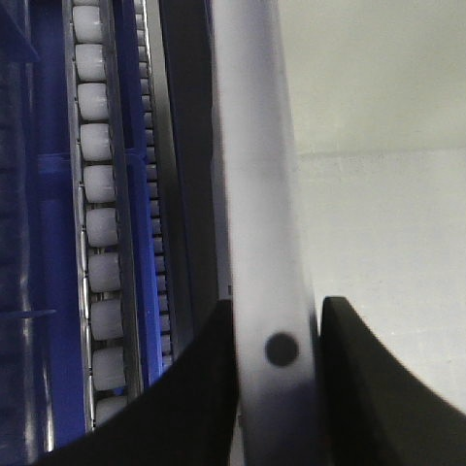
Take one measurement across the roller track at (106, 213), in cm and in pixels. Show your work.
Actual size ≈ 4.4 cm
Endpoints: (75, 215), (129, 212)
Apparent size = √((129 - 75)² + (215 - 212)²) = 54 px
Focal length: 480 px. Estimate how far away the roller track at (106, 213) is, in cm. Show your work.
Distance = focal length · actual size / apparent size = 480 · 4.4 / 54 = 39.1 cm
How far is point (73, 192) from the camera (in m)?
0.380
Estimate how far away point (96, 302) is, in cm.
35.7
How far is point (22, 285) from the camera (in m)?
0.351
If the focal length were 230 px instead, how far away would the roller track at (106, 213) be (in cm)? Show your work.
Distance = focal length · actual size / apparent size = 230 · 4.4 / 54 = 18.7 cm
